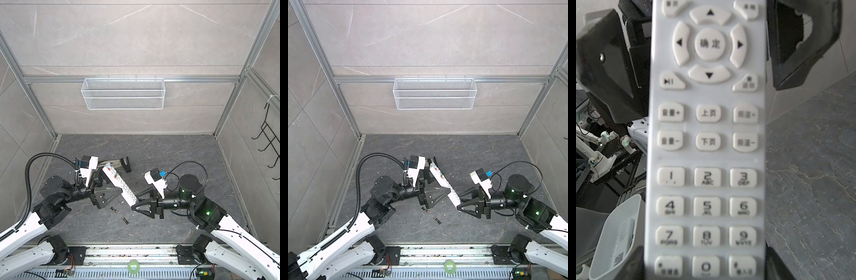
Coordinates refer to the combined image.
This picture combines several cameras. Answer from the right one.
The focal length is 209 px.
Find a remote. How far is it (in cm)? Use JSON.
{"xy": [707, 143], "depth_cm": 7.5}
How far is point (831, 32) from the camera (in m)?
0.08
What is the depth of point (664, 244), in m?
0.07
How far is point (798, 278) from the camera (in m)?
0.35
